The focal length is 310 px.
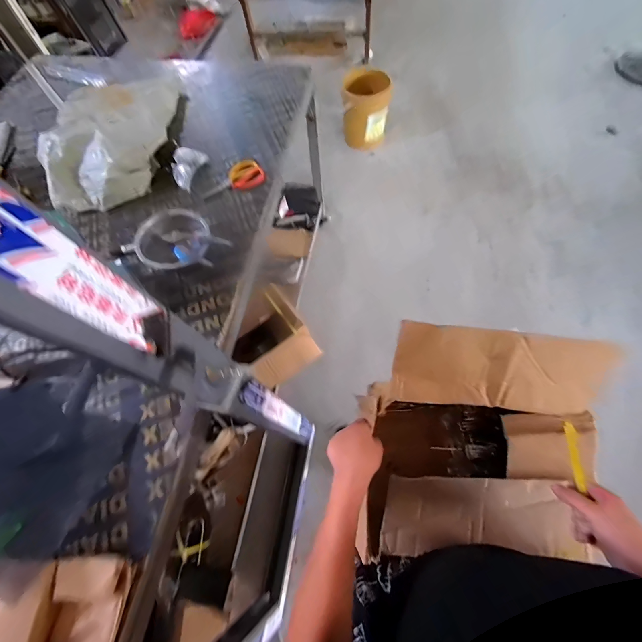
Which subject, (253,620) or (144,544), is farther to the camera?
(253,620)

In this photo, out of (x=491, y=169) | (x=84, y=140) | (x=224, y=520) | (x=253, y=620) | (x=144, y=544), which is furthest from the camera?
(x=491, y=169)

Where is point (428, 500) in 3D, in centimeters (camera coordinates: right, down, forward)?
(17.0, 28.6, 49.5)

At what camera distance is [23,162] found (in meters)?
1.07

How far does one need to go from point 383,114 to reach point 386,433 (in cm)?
226.6

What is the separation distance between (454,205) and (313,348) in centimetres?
129.1

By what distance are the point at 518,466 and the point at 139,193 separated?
3.737ft

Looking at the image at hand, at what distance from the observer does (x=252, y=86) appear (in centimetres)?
123.0

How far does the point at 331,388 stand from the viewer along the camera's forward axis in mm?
1555

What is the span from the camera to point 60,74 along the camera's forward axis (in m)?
1.25

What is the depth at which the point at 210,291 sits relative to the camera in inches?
31.17

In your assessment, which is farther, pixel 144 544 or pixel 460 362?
pixel 144 544

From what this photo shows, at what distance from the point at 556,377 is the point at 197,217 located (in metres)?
0.87

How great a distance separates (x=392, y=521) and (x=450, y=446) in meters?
0.24

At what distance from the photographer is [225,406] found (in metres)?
0.62

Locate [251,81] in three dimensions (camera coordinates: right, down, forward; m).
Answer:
(-0.281, -0.961, 1.250)

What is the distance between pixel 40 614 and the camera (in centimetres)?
50.4

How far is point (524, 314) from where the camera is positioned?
5.716 feet

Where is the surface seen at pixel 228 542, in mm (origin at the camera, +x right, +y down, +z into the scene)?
(-329, 787, 1109)

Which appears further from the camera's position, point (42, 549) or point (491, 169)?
point (491, 169)

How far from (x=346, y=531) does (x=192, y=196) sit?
94.0cm

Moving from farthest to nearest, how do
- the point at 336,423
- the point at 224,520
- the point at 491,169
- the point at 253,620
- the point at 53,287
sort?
1. the point at 491,169
2. the point at 336,423
3. the point at 224,520
4. the point at 253,620
5. the point at 53,287

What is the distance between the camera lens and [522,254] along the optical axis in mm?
1777
